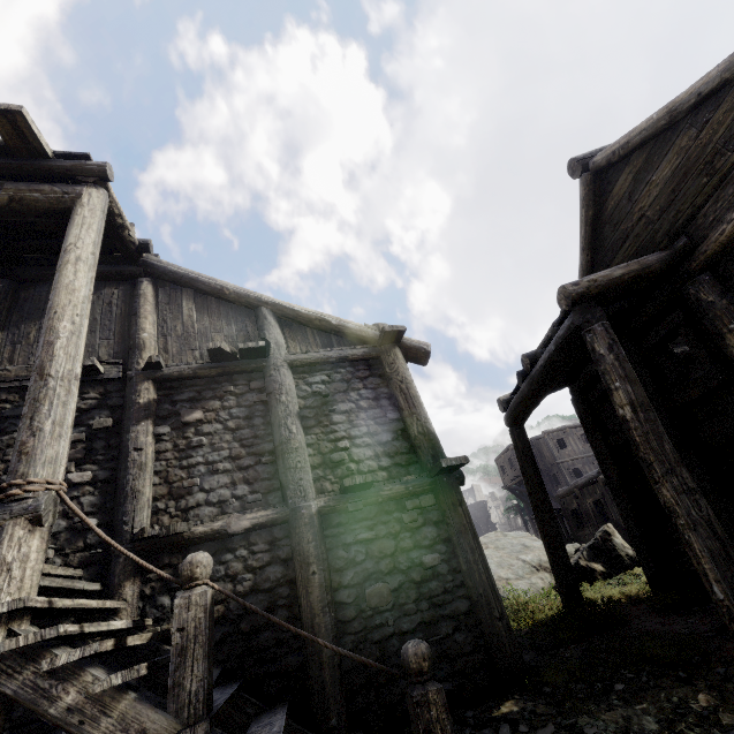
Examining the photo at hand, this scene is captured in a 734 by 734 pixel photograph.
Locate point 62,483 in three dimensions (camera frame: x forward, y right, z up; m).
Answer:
(3.67, -3.03, -1.16)

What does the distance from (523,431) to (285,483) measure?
21.3 feet

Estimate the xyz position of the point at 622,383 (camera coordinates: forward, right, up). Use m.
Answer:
(5.28, 3.66, -0.24)

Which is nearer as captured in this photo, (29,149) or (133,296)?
(29,149)

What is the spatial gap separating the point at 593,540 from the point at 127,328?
47.8 feet

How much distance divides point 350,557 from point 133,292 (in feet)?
22.0

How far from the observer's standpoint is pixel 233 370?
6.99m

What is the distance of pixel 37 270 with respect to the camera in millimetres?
7390

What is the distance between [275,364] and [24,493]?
13.6 feet

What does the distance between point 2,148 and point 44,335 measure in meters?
3.54

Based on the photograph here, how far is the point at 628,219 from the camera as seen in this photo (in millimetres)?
7363

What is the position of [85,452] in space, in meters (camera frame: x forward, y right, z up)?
(5.79, -4.42, -1.35)

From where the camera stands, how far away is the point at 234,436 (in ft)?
20.9

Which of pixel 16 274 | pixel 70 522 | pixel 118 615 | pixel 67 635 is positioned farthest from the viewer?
pixel 16 274

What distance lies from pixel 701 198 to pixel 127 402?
10.1 metres

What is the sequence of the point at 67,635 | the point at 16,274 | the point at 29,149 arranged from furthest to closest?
the point at 16,274 > the point at 29,149 > the point at 67,635

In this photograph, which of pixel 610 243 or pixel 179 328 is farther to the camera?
pixel 610 243

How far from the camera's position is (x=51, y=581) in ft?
12.3

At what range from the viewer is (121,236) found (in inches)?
282

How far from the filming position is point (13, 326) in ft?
22.2

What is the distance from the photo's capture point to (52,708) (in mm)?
2725

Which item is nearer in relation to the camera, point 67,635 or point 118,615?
point 67,635

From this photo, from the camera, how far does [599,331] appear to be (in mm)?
5690
